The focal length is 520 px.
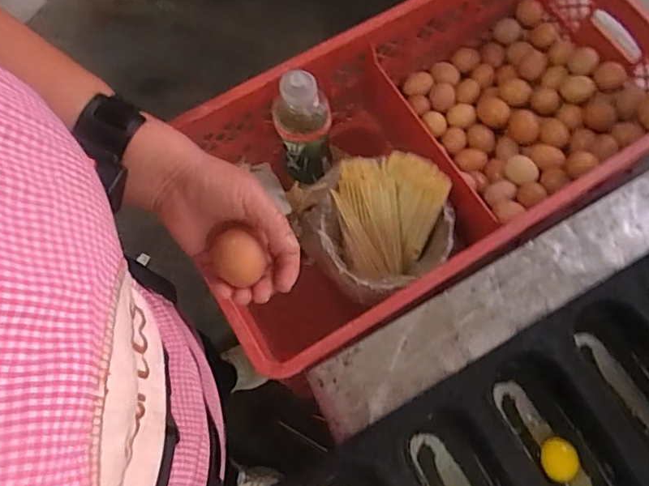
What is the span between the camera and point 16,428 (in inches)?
6.91

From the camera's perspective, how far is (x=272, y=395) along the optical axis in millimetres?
1168

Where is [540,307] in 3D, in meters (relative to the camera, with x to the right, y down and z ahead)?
(0.221, 0.066, 0.519)

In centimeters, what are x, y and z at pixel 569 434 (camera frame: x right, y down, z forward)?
(23.3, 18.2, 48.5)

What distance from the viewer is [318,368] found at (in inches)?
20.27

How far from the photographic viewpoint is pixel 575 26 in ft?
2.490

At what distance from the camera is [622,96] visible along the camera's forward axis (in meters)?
0.713

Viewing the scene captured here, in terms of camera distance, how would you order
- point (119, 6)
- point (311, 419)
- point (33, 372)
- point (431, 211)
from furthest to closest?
point (119, 6) > point (311, 419) > point (431, 211) > point (33, 372)

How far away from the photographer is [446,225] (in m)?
0.640

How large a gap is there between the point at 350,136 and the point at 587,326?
452mm

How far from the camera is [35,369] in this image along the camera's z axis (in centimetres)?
18.7

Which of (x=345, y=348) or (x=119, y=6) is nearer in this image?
(x=345, y=348)

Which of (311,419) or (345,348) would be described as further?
(311,419)

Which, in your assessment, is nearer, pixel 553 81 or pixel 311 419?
pixel 553 81

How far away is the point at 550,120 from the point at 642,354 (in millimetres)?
369

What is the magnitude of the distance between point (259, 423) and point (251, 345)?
714 mm

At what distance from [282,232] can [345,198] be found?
254 mm

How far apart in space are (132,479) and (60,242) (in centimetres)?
12.1

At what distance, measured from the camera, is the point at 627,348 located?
50.3 centimetres

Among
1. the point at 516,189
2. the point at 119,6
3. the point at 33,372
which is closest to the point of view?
the point at 33,372

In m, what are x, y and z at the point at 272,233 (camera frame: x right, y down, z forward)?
(-0.038, -0.007, 0.391)

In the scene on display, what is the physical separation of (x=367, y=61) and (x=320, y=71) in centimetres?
8.3

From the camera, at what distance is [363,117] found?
77.8 centimetres
